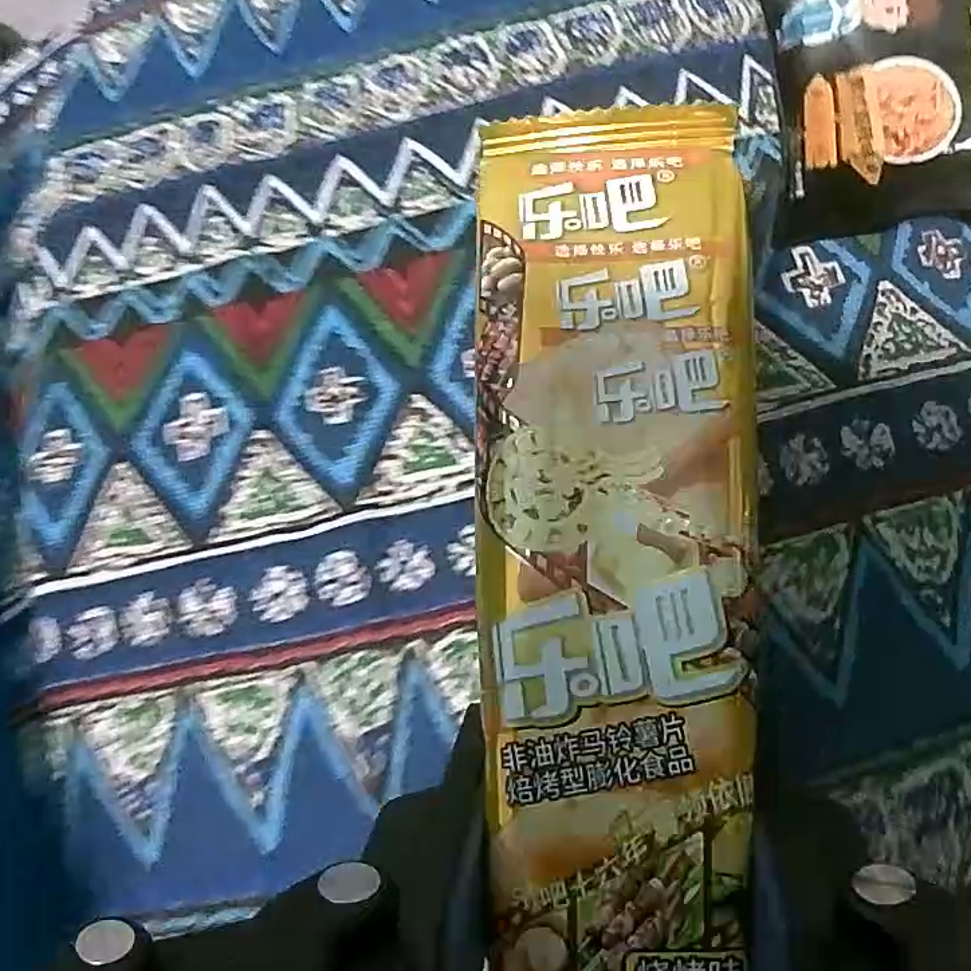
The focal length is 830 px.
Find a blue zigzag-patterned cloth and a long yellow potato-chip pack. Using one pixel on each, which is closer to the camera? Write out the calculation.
Blue zigzag-patterned cloth: pixel (238, 165), depth ≈ 18.0 cm
Long yellow potato-chip pack: pixel (610, 364), depth ≈ 10.7 cm
Compare the depths: 10.7 < 18.0
Answer: long yellow potato-chip pack
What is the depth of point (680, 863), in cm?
8.9
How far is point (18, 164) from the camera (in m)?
0.187
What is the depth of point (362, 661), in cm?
15.0
